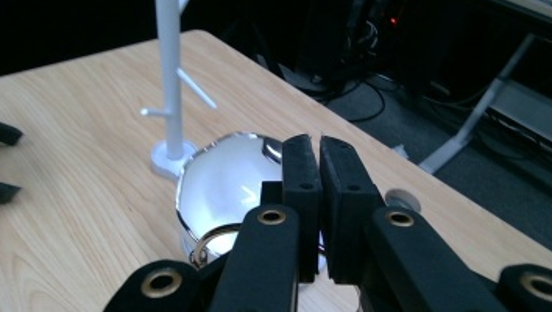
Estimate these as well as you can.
**Distance from the spot at pixel (375, 220) to the spot at pixel (25, 261) in cm?**
37.5 cm.

**what depth is the spot at pixel (25, 261) at
In cm, please.**
32.8 cm.

**Report the depth value at the spot at pixel (543, 116). In cm, please.**
135.8 cm.

**closer one? the spot at pixel (180, 133) / the spot at pixel (375, 22)**
The spot at pixel (180, 133).

**Find out if the spot at pixel (303, 117) is farther than 100 cm from the camera
(Y/N)**
N.

**What's the depth of the spot at pixel (342, 297) in this frame in cm?**
34.3 cm.

**Judging from the image, how far is the spot at pixel (303, 117) from the spot at pixel (543, 116) in cm?**
133.7 cm.

